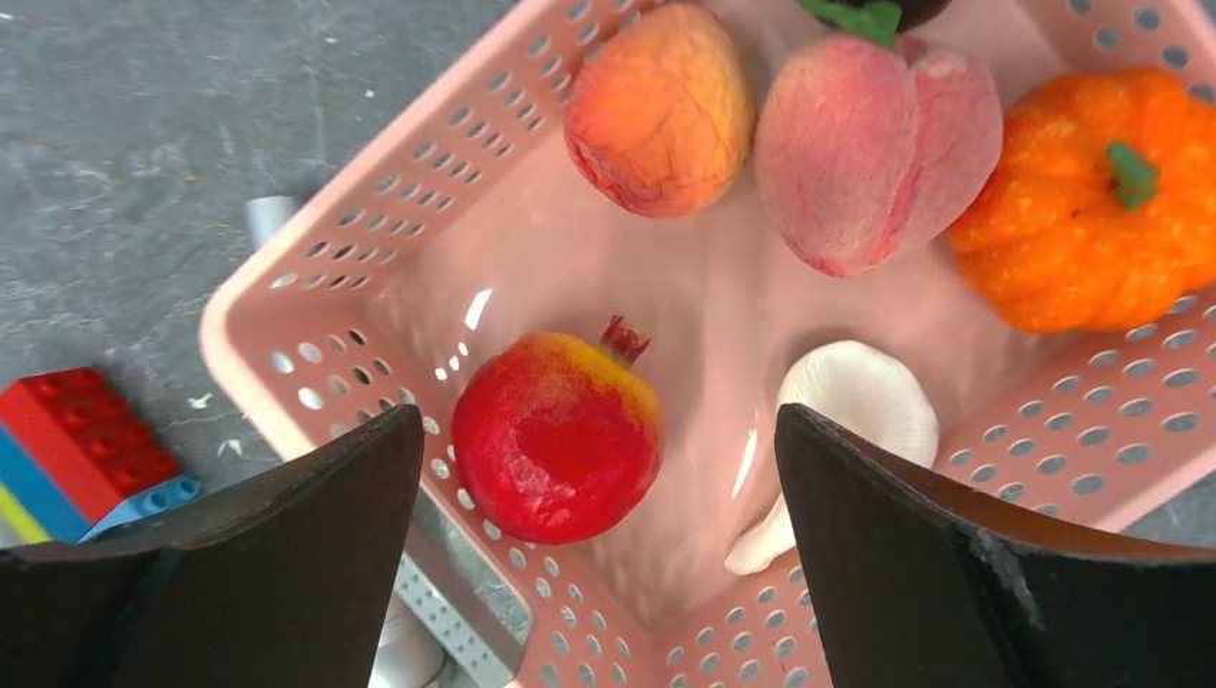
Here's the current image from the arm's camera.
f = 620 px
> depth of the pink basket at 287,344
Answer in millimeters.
Estimated at 197 millimeters.
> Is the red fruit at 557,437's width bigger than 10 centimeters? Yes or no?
No.
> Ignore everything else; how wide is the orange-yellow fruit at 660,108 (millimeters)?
60 millimeters
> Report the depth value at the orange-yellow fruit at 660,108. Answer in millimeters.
181 millimeters, roughly.
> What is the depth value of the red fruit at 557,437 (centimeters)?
Estimated at 19.4 centimeters.
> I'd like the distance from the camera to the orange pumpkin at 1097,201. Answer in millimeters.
181 millimeters from the camera.
